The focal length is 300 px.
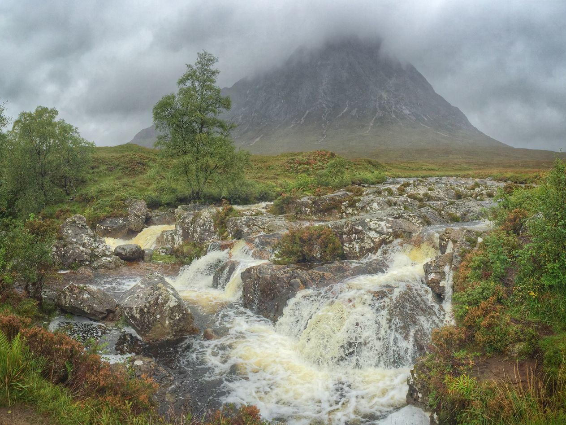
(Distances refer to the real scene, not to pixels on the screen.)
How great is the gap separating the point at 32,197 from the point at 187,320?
113 feet

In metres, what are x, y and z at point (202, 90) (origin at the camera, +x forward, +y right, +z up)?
(36.13, -9.81, 14.92)

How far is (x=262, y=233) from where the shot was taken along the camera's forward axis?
23.2 metres

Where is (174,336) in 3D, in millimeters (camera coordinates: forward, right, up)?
(13366, -4883, -5590)

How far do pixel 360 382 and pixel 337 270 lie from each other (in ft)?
22.1

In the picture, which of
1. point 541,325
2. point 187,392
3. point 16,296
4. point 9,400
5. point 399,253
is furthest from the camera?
point 399,253

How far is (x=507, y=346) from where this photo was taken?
8.17 m

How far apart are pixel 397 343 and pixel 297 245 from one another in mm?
8623

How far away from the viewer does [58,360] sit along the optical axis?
24.1 feet

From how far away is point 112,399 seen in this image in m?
6.80

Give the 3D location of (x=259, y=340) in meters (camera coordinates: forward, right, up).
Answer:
(13.33, -1.07, -5.76)

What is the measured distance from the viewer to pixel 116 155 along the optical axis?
2540 inches

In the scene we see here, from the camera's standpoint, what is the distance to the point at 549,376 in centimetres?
671

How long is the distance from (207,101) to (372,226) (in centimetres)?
2693

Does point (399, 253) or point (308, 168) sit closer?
point (399, 253)

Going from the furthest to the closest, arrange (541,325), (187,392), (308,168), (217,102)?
(308,168), (217,102), (187,392), (541,325)

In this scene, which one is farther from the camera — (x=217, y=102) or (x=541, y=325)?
(x=217, y=102)

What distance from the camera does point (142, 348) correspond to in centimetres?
1255

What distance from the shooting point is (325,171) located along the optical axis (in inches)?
1648

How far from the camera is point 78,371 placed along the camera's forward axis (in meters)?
7.42

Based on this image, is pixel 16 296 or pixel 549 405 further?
pixel 16 296

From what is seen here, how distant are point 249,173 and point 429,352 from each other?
184 ft

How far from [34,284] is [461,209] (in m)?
28.0
